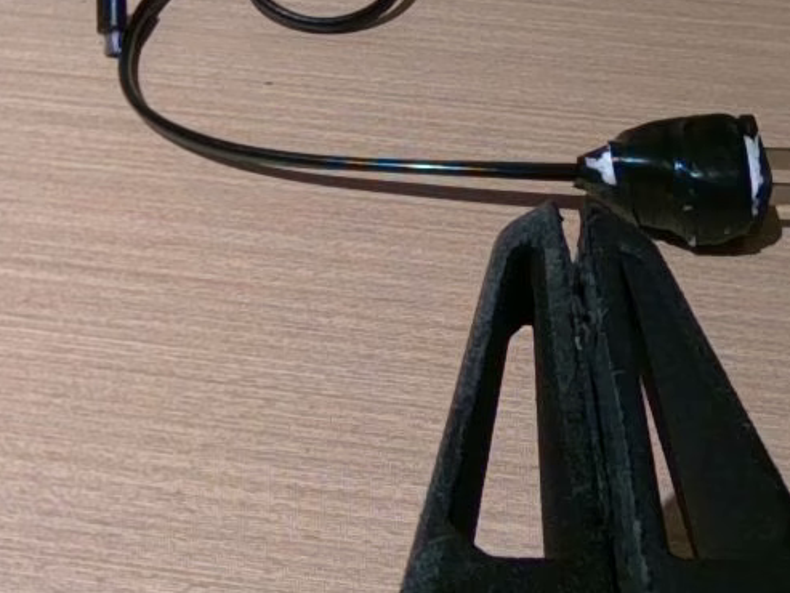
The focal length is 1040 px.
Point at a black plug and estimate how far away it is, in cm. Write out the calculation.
Position in the image: (683, 173)
Endpoints: (691, 117), (709, 246)
Size in pixels = sqrt((709 - 691)^2 + (246 - 117)^2) = 130 px
Actual size ≈ 3.2 cm
Depth = focal length * actual size / size in pixels = 1040 * 3.2 / 130 = 25.6 cm
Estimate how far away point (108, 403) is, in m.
0.220
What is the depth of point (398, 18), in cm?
32.1
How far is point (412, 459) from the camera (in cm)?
21.5
